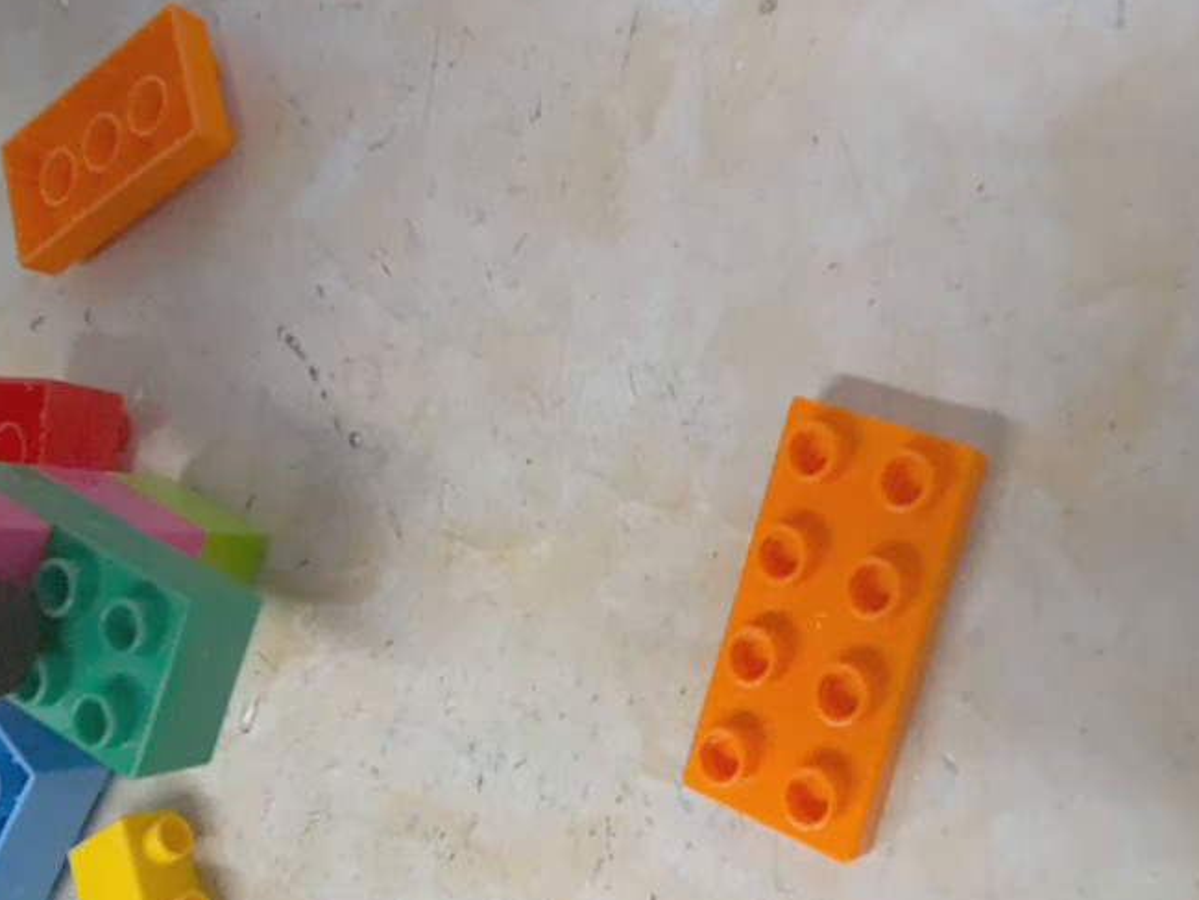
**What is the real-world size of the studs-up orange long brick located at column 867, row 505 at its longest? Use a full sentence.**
Measured end to end, the studs-up orange long brick located at column 867, row 505 is approximately 2.4 inches.

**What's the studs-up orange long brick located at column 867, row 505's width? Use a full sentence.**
A gripper closing on the studs-up orange long brick located at column 867, row 505 needs an opening of about 1.2 inches.

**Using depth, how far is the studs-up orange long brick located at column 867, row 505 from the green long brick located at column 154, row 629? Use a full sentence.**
distance from the studs-up orange long brick located at column 867, row 505 to the green long brick located at column 154, row 629 is roughly 4.6 inches

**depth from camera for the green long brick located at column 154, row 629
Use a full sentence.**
The green long brick located at column 154, row 629 lies at roughly 7.9 inches from the camera.

